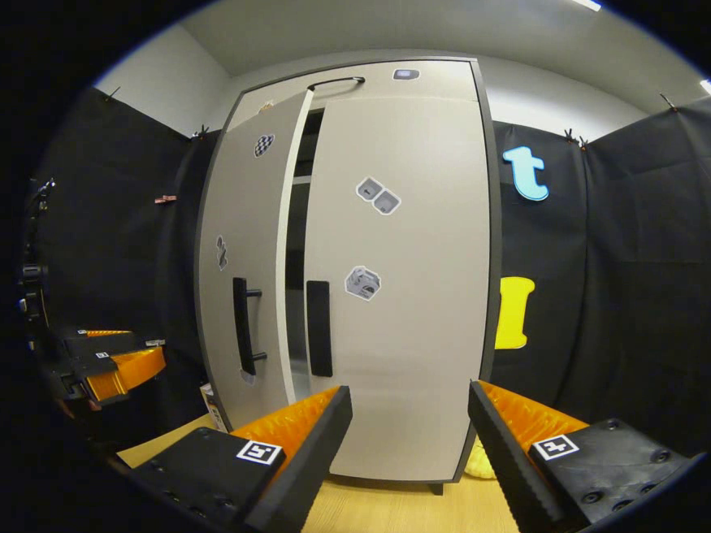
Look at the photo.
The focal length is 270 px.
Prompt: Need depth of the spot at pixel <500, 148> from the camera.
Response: 84.0 cm

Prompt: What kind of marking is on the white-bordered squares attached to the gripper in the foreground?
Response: They carry black-and-white blocky patterns that look like fiducial markers.

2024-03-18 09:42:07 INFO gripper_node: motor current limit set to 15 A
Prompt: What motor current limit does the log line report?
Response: The log line reports a motor current limit of 15 A.

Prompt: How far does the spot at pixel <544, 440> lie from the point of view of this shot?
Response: 5.1 cm

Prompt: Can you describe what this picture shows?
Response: A fisheye view shows a tall pale cabinet with its left door ajar, black curtains around it, and black and orange gripper fingers in the foreground.

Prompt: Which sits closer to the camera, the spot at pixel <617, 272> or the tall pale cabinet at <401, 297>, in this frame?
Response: The tall pale cabinet at <401, 297>

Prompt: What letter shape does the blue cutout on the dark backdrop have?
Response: The blue cutout is shaped like a lowercase letter t.

